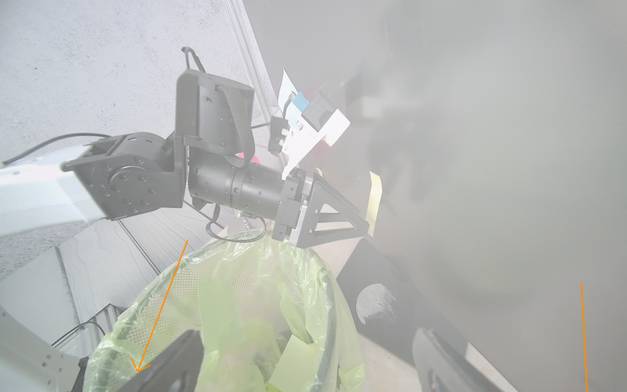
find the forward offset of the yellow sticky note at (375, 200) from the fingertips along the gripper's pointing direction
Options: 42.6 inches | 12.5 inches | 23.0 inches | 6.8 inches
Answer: 6.8 inches
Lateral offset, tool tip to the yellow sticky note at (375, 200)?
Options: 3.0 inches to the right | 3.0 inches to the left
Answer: 3.0 inches to the right
